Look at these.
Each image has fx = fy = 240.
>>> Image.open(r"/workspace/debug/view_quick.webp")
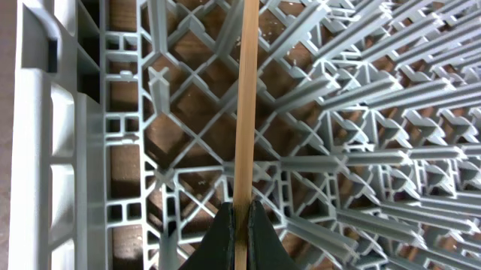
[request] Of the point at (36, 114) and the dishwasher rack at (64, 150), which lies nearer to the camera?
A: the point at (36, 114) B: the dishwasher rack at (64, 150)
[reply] A: the point at (36, 114)
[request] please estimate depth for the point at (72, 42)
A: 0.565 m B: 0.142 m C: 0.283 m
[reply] B: 0.142 m
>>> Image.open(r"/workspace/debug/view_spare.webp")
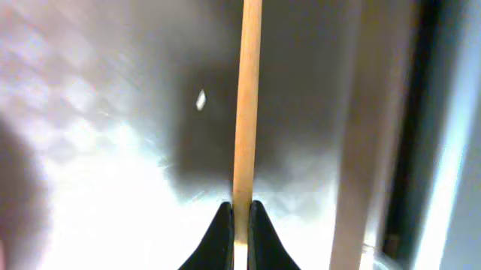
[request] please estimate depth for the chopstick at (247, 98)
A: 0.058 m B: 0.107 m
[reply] B: 0.107 m
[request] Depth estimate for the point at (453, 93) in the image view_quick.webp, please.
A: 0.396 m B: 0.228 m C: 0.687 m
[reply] B: 0.228 m
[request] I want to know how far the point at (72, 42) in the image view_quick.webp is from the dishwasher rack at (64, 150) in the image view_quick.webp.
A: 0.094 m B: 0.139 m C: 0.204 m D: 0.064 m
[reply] D: 0.064 m
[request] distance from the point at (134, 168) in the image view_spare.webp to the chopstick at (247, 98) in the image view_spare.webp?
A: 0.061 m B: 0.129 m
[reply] A: 0.061 m
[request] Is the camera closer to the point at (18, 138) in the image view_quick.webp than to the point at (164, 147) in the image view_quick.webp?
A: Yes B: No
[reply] A: Yes
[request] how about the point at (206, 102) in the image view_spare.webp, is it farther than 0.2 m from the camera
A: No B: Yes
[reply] A: No
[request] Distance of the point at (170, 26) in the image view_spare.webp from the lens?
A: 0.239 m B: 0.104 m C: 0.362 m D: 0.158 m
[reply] B: 0.104 m
